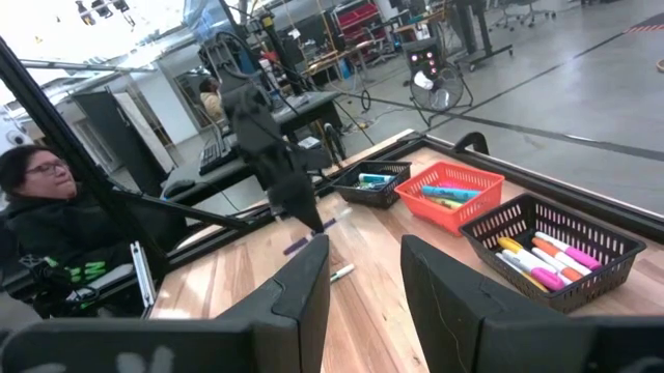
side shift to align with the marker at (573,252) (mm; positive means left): -269
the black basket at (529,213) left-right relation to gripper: right
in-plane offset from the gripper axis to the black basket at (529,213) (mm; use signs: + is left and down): [-253, 135]
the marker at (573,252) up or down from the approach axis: down
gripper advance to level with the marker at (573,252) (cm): 24.2
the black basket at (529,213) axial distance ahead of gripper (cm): 31.4
